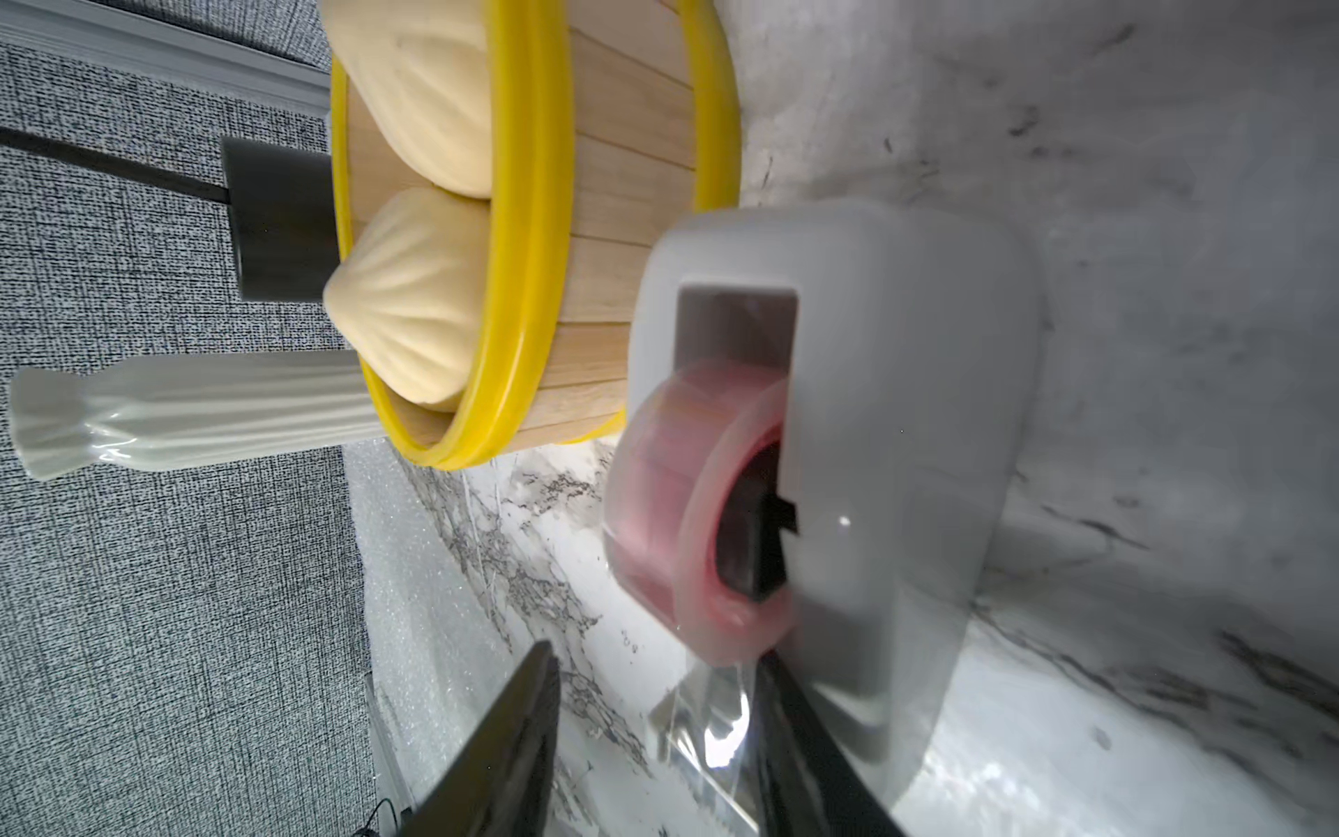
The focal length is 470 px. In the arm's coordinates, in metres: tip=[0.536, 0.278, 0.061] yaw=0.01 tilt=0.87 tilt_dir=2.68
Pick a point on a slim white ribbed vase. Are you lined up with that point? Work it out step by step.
Slim white ribbed vase: at (164, 411)
Spot straight below the gripper: (685, 655)
Error right in the image ~ -0.281 m
Error up in the image ~ 0.032 m
Image right, in the arm's axes = (cos(yaw), sin(yaw)) = (cos(0.01), sin(0.01)) = (1.000, 0.010)
Image up, in the arm's axes = (-sin(yaw), cos(yaw)) = (-0.010, 1.000)
Move = error right * image right + error up * image up = -0.281 * (1.000, 0.010) + 0.032 * (-0.010, 1.000) = (-0.281, 0.029) m
Goal = tip + move = (0.536, 0.278) + (-0.281, 0.029) = (0.255, 0.307) m
Distance to move = sqrt((-0.281)**2 + 0.029**2) = 0.282 m
Lined up (within 0.02 m)? 0.282 >= 0.02, so no
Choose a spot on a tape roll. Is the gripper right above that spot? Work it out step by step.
Tape roll: at (713, 413)
Spot straight below the gripper: (685, 655)
Error right in the image ~ 0.024 m
Error up in the image ~ 0.054 m
Image right, in the arm's axes = (cos(yaw), sin(yaw)) = (cos(0.01), sin(0.01)) = (1.000, 0.010)
Image up, in the arm's axes = (-sin(yaw), cos(yaw)) = (-0.010, 1.000)
Move = error right * image right + error up * image up = 0.024 * (1.000, 0.010) + 0.054 * (-0.010, 1.000) = (0.023, 0.054) m
Goal = tip + move = (0.536, 0.278) + (0.023, 0.054) = (0.559, 0.332) m
Distance to move = sqrt(0.023**2 + 0.054**2) = 0.059 m
Lined up (within 0.02 m)? 0.059 >= 0.02, so no
